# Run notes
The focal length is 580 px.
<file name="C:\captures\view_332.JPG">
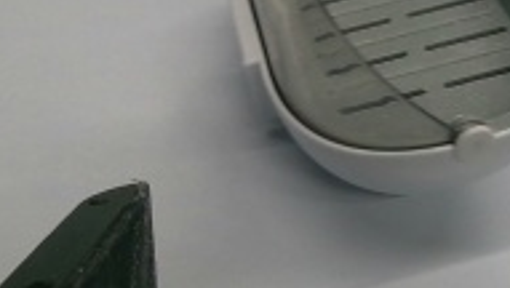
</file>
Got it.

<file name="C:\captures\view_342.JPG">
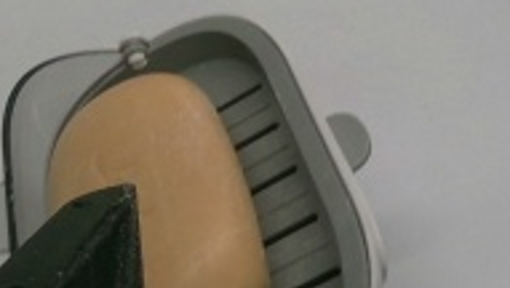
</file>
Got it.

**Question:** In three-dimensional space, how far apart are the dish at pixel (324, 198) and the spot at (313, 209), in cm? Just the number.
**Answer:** 0.7

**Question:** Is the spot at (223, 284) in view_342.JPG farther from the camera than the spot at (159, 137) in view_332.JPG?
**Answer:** nope

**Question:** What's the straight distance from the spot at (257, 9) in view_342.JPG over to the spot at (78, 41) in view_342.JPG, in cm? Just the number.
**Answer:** 8.3

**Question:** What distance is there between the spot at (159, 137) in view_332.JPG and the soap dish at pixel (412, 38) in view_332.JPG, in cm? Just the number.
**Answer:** 8.8

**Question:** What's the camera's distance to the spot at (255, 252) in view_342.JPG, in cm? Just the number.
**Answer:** 14.6

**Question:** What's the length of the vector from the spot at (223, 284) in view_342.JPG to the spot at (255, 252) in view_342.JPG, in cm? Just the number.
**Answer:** 1.3

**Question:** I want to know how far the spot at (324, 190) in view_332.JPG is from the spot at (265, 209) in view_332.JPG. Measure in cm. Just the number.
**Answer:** 2.1

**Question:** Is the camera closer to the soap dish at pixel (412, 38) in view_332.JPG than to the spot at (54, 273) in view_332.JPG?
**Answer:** nope

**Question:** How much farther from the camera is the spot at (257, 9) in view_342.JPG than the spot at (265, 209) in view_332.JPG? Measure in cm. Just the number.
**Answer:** 10.3

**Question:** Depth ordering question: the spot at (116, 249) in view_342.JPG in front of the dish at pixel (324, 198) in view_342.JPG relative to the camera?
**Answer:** yep

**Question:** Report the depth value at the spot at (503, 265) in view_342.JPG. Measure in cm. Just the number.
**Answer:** 19.7

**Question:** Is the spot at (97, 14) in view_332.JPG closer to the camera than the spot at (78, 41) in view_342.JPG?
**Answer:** yep

